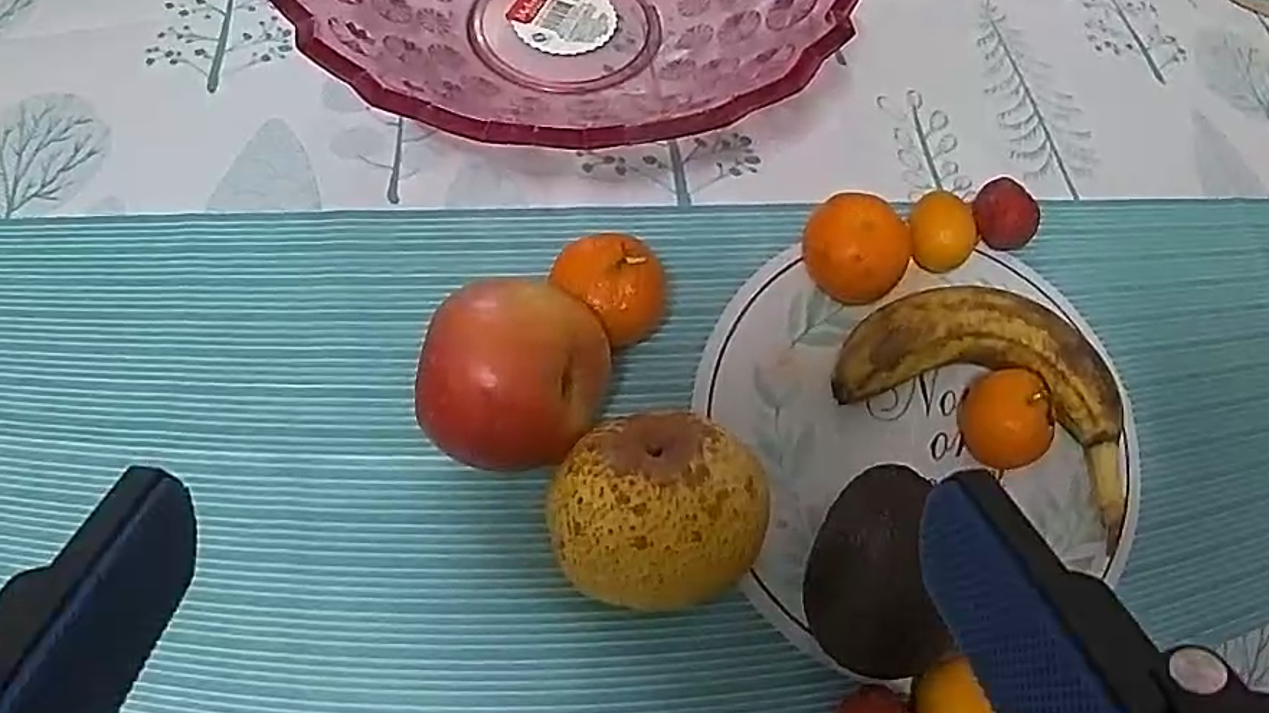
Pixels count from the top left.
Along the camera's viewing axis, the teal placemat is 29.0 centimetres out.
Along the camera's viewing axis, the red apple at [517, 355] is 28.5 centimetres out.
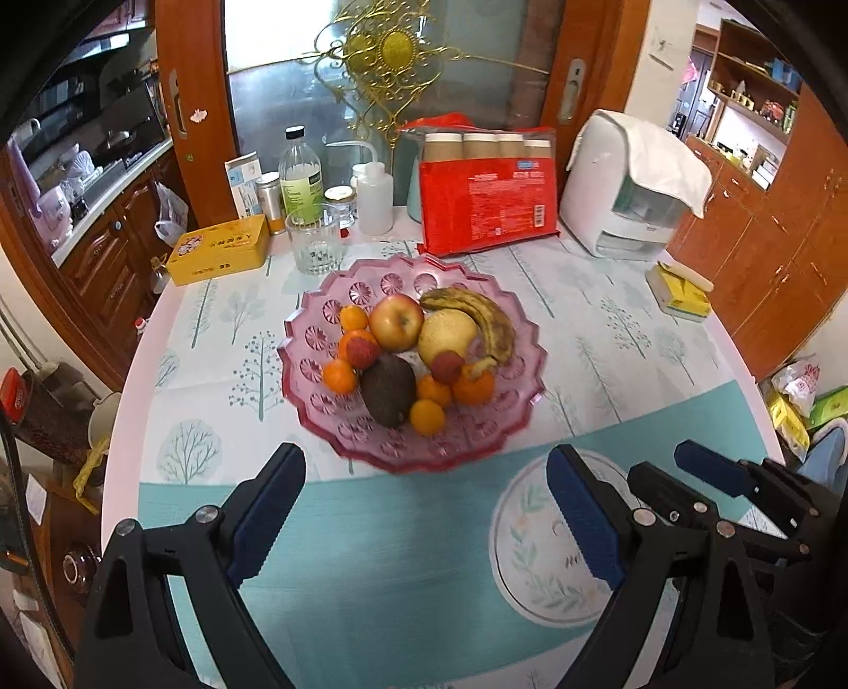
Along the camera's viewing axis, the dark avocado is 30.9 centimetres out.
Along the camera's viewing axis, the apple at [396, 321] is 35.5 centimetres out.
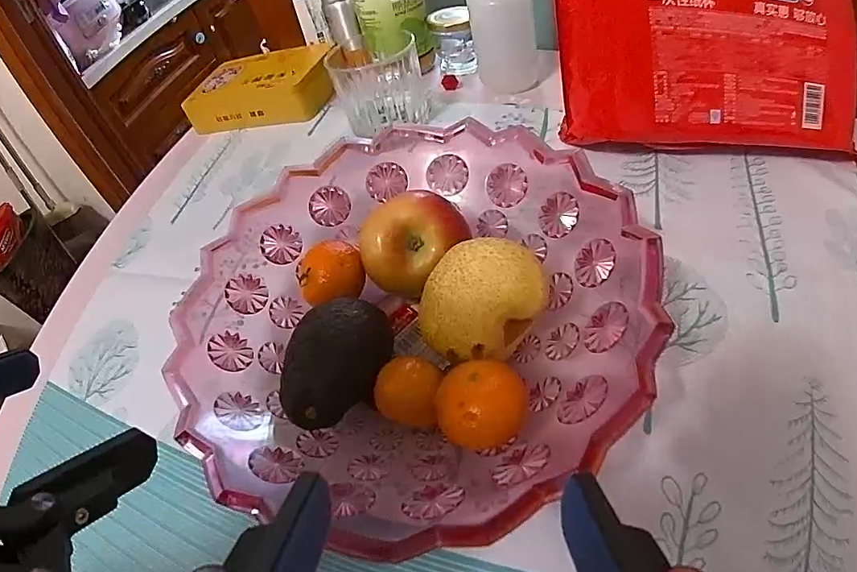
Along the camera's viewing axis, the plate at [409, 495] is 22.3 centimetres out.
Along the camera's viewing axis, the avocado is 25.1 centimetres out.
